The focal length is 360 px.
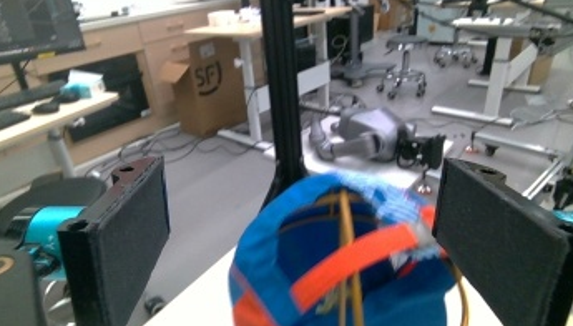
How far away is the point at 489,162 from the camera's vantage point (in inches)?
74.87

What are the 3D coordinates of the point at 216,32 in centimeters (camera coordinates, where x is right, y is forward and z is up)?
(-38.4, 195.4, 71.5)

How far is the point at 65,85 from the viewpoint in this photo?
1.495m

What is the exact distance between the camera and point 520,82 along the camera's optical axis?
9.227ft

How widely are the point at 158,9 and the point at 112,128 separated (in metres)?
0.908

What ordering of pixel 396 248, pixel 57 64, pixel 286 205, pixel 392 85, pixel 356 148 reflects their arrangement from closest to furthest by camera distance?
1. pixel 396 248
2. pixel 286 205
3. pixel 356 148
4. pixel 57 64
5. pixel 392 85

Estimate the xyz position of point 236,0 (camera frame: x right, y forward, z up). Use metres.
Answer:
(-0.388, 2.765, 1.255)

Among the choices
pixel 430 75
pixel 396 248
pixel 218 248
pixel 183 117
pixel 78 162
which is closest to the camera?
pixel 396 248

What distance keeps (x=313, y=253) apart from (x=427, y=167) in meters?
1.563

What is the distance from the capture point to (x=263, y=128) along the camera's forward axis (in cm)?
250.5

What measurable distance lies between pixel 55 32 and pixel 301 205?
5.400 feet

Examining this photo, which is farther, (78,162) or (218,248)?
(78,162)

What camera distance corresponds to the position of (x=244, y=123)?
2.645 metres

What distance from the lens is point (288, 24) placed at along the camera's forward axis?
3.779 feet

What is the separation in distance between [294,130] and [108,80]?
1.605m

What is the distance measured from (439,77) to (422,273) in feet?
10.754

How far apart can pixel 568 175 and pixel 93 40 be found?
246.0 cm

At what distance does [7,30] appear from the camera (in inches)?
51.91

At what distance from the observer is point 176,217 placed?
1683 millimetres

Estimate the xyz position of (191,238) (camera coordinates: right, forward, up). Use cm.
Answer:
(-41.0, 153.8, -32.6)

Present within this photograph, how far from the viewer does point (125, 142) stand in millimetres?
2473

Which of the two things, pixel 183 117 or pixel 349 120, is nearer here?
pixel 349 120

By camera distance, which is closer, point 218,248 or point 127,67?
point 218,248
